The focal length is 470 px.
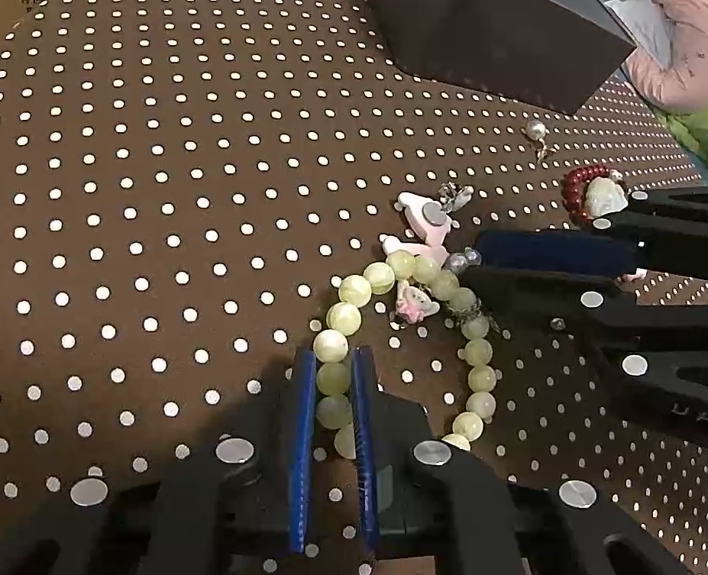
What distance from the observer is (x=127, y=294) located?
120mm

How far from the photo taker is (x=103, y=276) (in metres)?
0.119

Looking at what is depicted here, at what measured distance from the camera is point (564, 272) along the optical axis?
0.460ft

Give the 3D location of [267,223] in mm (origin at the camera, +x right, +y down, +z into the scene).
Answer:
(-28, -20, 149)

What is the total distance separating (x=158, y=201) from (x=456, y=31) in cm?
15.7

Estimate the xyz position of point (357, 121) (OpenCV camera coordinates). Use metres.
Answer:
(0.002, -0.068, 0.187)

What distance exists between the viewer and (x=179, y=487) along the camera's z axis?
0.070m

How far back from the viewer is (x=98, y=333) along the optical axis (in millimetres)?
113

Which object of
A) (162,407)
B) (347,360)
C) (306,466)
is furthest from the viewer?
(347,360)

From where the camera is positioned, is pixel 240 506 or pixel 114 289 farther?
pixel 114 289

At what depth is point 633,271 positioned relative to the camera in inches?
5.65

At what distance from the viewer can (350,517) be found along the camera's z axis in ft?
0.391

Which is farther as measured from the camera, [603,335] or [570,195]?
[570,195]

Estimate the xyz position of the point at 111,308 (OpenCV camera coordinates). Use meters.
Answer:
(-0.066, 0.007, 0.117)

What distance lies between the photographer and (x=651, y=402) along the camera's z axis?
9.8cm

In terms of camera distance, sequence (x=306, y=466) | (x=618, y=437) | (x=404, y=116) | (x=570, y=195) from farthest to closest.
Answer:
1. (x=570, y=195)
2. (x=404, y=116)
3. (x=618, y=437)
4. (x=306, y=466)

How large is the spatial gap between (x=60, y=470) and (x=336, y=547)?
0.074 metres

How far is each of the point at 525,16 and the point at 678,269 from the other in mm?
138

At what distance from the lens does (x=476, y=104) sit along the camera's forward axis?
23.1 cm

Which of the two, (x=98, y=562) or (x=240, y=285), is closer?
(x=98, y=562)

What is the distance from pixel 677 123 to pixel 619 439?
149.3cm

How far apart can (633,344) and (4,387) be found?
0.166 meters

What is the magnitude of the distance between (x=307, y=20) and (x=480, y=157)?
0.111 metres
